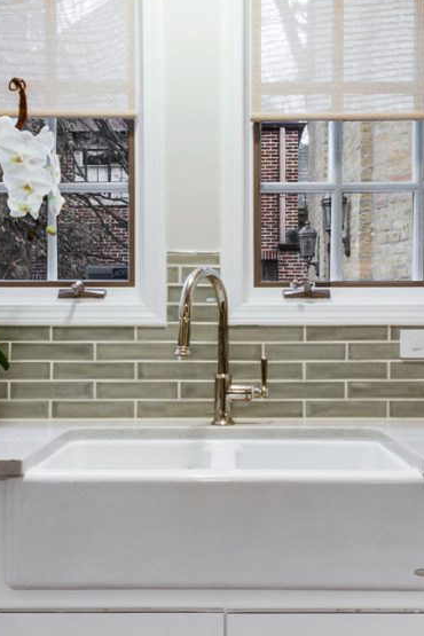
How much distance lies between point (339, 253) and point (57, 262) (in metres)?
0.81

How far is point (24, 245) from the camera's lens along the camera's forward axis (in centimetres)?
227

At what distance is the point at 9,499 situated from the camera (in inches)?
62.3

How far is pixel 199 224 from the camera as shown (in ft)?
7.11

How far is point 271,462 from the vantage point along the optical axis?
2038 millimetres

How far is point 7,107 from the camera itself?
2162 millimetres

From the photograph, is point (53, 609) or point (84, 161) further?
point (84, 161)

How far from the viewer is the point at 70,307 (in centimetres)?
217

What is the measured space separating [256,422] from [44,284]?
710 millimetres

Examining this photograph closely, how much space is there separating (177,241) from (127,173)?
0.27m

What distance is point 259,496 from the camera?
5.16ft

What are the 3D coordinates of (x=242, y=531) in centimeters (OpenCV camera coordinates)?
(6, 42, 158)

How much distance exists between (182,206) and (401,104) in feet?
2.16

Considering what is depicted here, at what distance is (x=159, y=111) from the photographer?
2.15 metres

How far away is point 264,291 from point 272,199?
0.27 m

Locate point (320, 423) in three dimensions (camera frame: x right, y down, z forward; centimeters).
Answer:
(29, 28, 216)

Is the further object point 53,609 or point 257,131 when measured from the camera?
point 257,131

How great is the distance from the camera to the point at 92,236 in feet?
7.46

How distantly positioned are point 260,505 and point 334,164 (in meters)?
1.09

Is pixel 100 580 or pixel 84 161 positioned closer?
pixel 100 580

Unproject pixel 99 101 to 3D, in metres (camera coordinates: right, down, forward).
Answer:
(-0.31, -0.59, 2.16)
